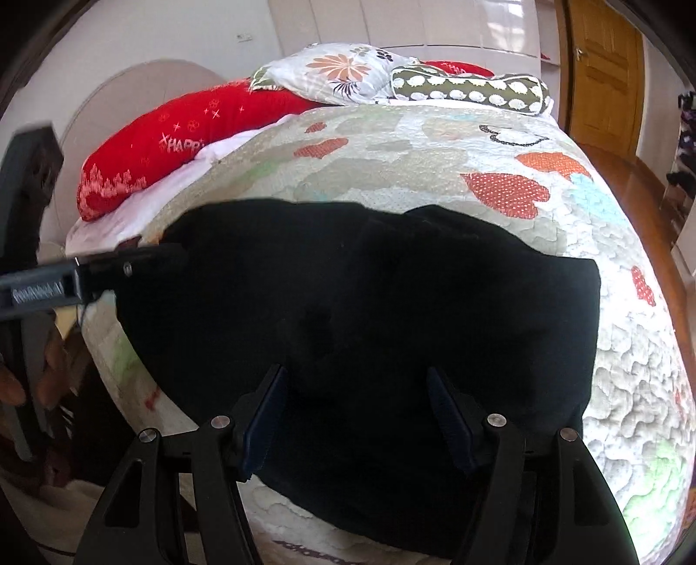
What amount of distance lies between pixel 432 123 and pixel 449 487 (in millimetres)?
507

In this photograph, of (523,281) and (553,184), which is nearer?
(523,281)

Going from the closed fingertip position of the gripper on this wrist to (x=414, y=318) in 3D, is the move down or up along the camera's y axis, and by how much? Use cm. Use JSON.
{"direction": "up", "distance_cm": 2.8}

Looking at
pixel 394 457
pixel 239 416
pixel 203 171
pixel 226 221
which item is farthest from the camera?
pixel 203 171

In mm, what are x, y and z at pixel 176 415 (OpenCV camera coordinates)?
(-125, 81, 146)

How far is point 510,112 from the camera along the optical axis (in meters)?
0.42

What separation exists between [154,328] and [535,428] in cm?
25.6

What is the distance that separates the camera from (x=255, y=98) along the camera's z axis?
0.61m

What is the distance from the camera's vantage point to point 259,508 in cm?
10.5

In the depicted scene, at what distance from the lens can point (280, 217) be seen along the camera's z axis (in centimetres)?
19.7

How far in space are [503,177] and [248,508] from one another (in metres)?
0.36

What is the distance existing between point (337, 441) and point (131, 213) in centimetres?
78.8

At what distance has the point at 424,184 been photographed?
256mm

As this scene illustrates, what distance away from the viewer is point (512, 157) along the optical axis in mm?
268

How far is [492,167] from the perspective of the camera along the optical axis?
25.6 cm

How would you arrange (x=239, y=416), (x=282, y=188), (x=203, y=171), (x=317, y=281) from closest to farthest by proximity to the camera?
(x=239, y=416)
(x=317, y=281)
(x=282, y=188)
(x=203, y=171)

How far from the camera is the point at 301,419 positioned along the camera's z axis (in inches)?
4.80

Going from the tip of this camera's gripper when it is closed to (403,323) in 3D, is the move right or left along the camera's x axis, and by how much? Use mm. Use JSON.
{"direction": "right", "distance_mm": 22}

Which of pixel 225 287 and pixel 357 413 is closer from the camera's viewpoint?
pixel 357 413

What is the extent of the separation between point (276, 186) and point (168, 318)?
0.23 meters

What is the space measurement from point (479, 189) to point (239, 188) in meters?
0.33

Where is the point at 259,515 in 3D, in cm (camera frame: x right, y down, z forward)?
(-5.1, 11.5, 10.2)

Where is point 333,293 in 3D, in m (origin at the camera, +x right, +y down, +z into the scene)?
(-0.012, -0.003, 0.153)

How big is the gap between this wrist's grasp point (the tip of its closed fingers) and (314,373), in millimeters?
22

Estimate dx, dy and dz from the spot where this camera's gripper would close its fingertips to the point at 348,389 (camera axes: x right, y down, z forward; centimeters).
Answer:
(-0.4, 0.6, -0.7)

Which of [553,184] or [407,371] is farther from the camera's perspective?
[553,184]

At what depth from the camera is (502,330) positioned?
11.0 cm
